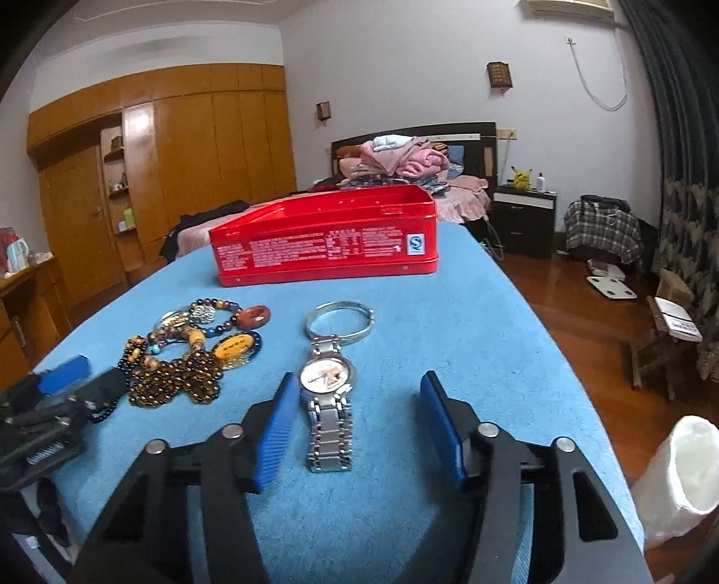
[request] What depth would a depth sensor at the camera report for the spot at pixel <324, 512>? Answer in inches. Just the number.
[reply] 3.1
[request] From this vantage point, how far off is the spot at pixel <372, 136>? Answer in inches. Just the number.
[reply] 99.7
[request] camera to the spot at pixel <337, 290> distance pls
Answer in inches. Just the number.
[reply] 9.6
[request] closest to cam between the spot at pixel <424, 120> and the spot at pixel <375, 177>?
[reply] spot at pixel <375, 177>
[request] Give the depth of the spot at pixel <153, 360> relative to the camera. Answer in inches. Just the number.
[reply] 5.9
